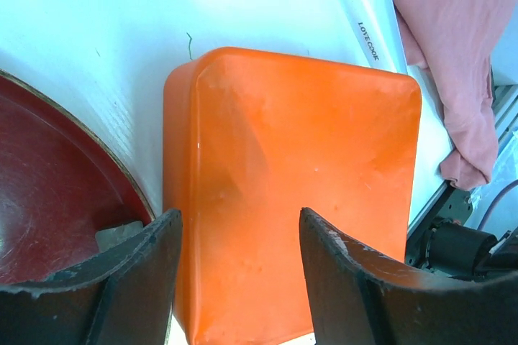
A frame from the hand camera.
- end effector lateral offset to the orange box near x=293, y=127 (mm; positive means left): -31
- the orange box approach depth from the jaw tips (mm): 57
